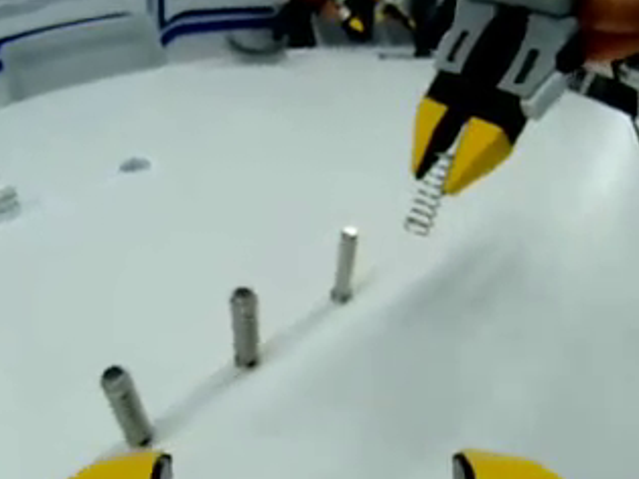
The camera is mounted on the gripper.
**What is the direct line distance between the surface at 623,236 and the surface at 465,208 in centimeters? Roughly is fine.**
23

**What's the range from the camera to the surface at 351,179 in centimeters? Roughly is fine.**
49

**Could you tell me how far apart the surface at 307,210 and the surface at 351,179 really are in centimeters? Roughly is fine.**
9

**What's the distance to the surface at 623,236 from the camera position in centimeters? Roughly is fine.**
45

